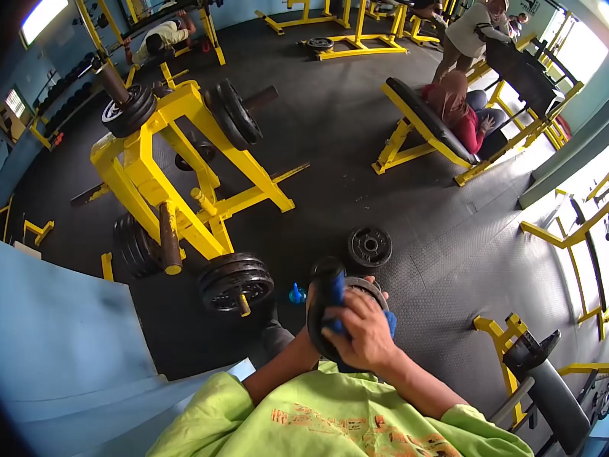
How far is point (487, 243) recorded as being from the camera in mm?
1352

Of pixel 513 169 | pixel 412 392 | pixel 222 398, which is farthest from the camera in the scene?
pixel 513 169

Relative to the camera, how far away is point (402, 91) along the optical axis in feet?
3.166

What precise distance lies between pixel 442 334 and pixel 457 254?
0.540 m

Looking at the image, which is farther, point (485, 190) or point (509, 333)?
point (485, 190)

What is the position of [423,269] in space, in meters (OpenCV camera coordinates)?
(0.727, 0.251, 1.299)

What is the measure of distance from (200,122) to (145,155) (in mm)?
209

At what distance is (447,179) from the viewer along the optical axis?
1474 millimetres

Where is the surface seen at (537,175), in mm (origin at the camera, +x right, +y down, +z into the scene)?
(2661, -632, 1632)

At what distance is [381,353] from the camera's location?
0.956ft

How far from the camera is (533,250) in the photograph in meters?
1.368

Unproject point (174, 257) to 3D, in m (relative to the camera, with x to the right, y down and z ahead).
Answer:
(-0.295, 0.065, 0.472)

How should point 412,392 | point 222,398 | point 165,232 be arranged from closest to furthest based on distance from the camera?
point 222,398 → point 412,392 → point 165,232

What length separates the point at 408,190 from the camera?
4.690ft

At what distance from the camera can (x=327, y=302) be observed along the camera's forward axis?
0.339m

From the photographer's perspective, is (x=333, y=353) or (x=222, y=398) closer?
(x=222, y=398)

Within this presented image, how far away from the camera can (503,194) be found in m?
1.495

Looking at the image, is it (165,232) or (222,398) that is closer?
(222,398)

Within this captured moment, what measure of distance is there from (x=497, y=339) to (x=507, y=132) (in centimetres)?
201.5

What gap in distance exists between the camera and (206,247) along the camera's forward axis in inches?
30.27

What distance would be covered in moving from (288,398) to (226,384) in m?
0.085

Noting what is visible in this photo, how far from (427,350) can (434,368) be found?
0.160 meters

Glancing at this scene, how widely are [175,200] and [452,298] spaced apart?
1.547 m
